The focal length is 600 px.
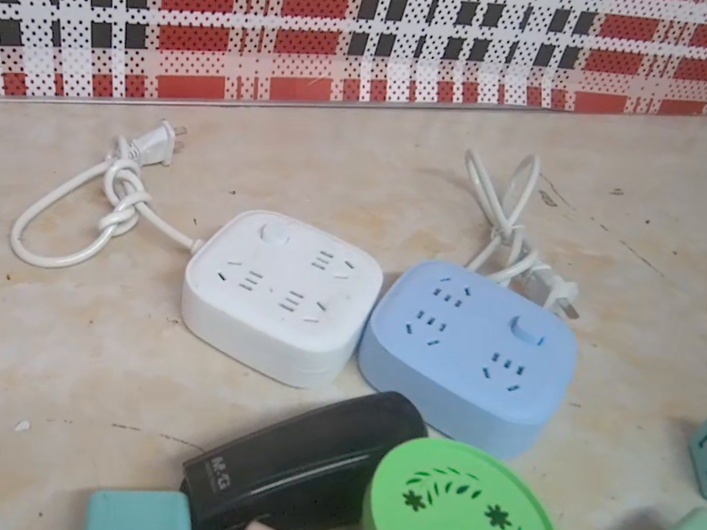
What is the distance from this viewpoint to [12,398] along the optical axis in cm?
25.7

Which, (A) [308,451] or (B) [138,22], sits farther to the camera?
(B) [138,22]

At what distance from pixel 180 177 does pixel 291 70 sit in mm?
233

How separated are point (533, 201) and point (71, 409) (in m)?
0.402

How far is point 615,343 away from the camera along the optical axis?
0.419 meters

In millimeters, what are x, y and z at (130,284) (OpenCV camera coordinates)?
(-132, 10, 339)

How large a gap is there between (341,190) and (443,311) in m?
0.165

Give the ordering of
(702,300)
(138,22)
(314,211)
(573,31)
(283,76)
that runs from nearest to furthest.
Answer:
1. (314,211)
2. (702,300)
3. (138,22)
4. (283,76)
5. (573,31)

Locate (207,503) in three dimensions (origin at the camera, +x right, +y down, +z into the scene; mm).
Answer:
(-55, 85, 218)

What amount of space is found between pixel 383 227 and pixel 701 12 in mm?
519

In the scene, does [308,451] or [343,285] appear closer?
[308,451]

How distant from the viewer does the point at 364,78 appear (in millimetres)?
670

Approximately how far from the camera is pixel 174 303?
33.6 centimetres

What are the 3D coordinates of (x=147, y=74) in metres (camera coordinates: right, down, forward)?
(-0.199, -0.171, 0.562)

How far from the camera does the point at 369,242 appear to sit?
43.6 cm

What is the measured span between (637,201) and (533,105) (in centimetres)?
21.5

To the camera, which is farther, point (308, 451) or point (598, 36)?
point (598, 36)

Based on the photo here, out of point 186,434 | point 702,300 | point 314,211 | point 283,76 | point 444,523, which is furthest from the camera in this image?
point 283,76

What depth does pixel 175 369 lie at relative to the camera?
30.0 centimetres

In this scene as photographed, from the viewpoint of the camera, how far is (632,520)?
12.37 inches

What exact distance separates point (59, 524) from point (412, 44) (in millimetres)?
572

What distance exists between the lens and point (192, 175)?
17.45 inches

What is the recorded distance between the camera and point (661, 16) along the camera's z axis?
0.759 m
